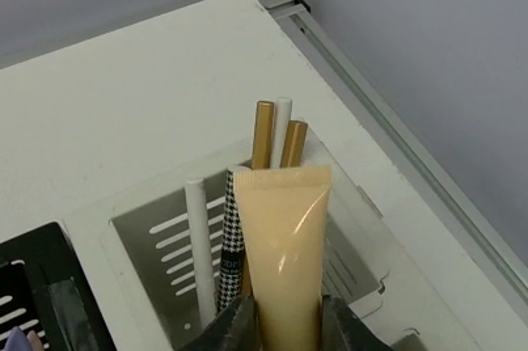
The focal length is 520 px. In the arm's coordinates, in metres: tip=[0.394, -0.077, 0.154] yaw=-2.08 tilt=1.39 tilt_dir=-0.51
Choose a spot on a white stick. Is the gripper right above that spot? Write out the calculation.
White stick: pixel (195, 191)
Going straight down, the gripper lands at: (286, 308)
Offset right in the image ≈ -0.035 m
Offset up in the image ≈ 0.057 m
Image right, in the arm's axes = (cos(yaw), sin(yaw)) = (cos(-2.08), sin(-2.08)) = (-0.487, -0.873)
Image up, in the arm's axes = (-sin(yaw), cos(yaw)) = (0.873, -0.487)
Move = offset right * image right + offset up * image up = -0.035 * (-0.487, -0.873) + 0.057 * (0.873, -0.487) = (0.067, 0.003) m
Target = tip + move = (0.394, -0.077) + (0.067, 0.003) = (0.461, -0.074) m
Length of the move = sqrt(0.067^2 + 0.003^2) = 0.067 m
Lined up (within 0.02 m)? 0.067 >= 0.02, so no
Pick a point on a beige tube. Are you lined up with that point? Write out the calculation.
Beige tube: pixel (283, 202)
Going straight down, the gripper lands at: (286, 308)
Offset right in the image ≈ -0.001 m
Offset up in the image ≈ 0.016 m
Image right, in the arm's axes = (cos(yaw), sin(yaw)) = (cos(-2.08), sin(-2.08)) = (-0.487, -0.873)
Image up, in the arm's axes = (-sin(yaw), cos(yaw)) = (0.873, -0.487)
Move = offset right * image right + offset up * image up = -0.001 * (-0.487, -0.873) + 0.016 * (0.873, -0.487) = (0.014, -0.007) m
Target = tip + move = (0.394, -0.077) + (0.014, -0.007) = (0.408, -0.084) m
Length of the move = sqrt(0.014^2 + (-0.007)^2) = 0.016 m
Lined up (within 0.02 m)? 0.016 < 0.02, so yes
